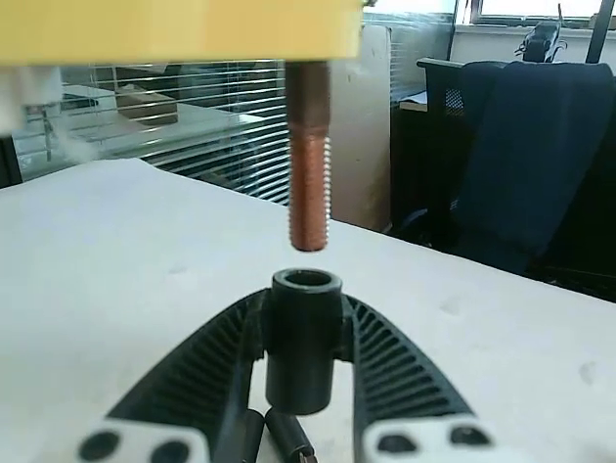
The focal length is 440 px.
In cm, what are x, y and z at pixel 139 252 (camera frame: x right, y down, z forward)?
(-17.4, 2.1, 46.0)

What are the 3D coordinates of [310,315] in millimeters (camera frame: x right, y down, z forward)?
(1, 23, 118)

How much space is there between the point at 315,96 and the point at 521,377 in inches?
12.16

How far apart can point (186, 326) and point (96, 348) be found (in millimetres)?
65

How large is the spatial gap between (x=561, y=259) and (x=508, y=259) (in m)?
0.124

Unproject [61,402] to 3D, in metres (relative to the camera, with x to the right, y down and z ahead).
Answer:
(-0.157, 0.109, 0.284)

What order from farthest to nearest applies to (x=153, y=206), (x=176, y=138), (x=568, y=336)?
(x=176, y=138)
(x=153, y=206)
(x=568, y=336)

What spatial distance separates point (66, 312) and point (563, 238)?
0.690 metres

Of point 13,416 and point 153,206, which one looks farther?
point 153,206

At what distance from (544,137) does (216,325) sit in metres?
0.591

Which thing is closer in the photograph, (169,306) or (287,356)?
(287,356)

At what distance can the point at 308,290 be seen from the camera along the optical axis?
11.7 centimetres

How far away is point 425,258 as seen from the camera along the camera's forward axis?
48.0 cm

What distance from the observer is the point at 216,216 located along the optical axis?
54.7 centimetres

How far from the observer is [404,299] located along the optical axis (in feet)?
1.345

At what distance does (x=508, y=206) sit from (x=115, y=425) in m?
0.647

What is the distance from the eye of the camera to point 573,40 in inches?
93.45

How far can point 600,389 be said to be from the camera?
318 millimetres

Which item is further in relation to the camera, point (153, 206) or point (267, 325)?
point (153, 206)

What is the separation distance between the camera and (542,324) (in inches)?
15.09

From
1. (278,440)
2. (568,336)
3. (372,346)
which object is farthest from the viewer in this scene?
(568,336)

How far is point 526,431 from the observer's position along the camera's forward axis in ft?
0.928

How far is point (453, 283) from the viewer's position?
0.437m
